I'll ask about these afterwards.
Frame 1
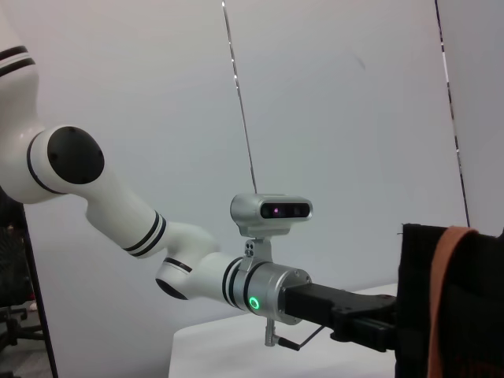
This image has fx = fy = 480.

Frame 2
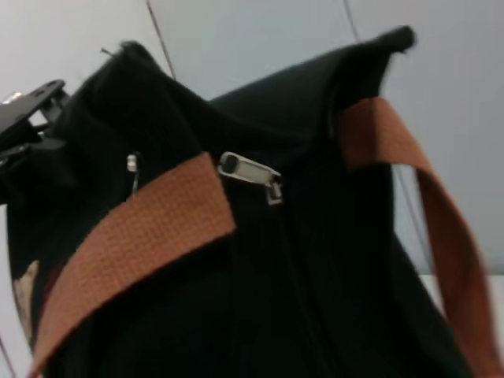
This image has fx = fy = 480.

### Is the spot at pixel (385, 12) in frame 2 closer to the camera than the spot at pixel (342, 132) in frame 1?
Yep.

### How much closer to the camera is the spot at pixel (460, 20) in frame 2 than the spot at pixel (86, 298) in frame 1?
15.5 inches.

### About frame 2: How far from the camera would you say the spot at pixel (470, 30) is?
18.5 inches.

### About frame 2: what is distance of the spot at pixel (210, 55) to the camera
31.1 inches.

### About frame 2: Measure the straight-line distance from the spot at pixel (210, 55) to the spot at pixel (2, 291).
18.9 inches.

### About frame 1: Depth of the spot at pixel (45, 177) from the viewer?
20.0 inches.

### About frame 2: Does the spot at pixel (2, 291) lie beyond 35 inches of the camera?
Nope.

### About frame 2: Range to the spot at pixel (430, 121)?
21.2 inches.

